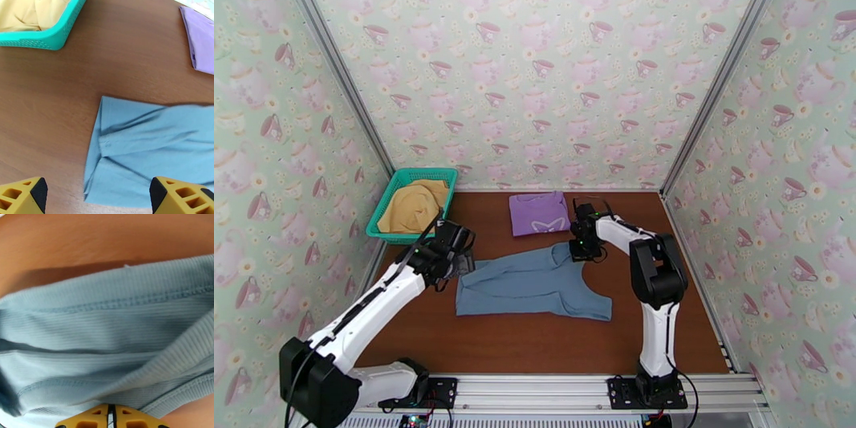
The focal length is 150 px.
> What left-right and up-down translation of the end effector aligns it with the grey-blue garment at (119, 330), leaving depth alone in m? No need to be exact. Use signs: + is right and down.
[0.00, -0.05]
